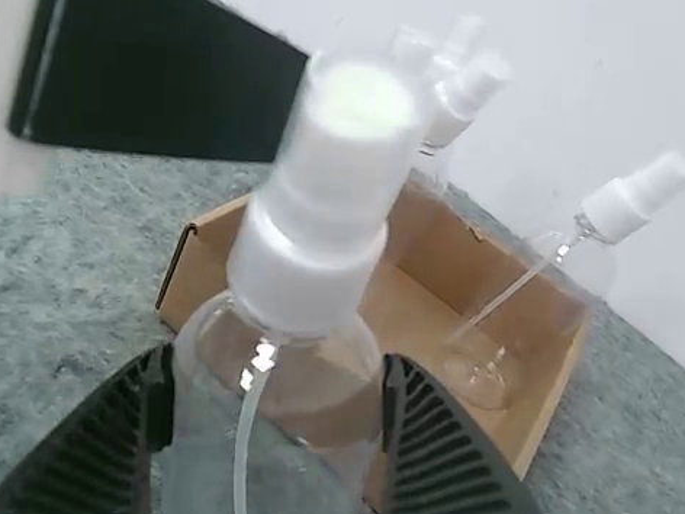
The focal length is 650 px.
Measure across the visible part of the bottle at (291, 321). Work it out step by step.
True span ~ 3.4 cm
Edges: (199, 308), (371, 333)
Apparent span = sqrt((371 - 199)**2 + (333 - 308)**2) = 174 px
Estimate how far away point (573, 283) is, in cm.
29.5
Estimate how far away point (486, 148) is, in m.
0.49
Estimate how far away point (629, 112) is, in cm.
43.0
